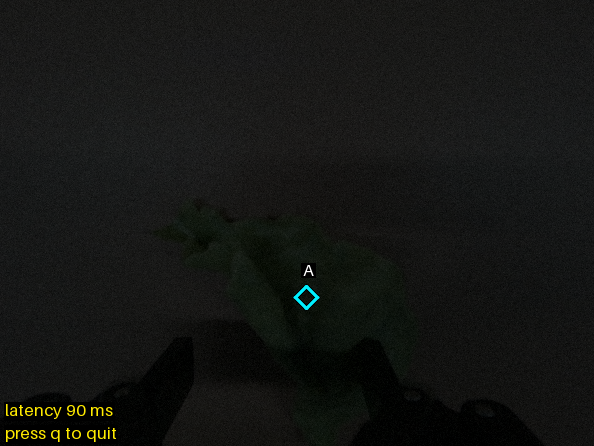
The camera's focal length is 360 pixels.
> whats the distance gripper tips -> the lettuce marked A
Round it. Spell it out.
Five centimetres.
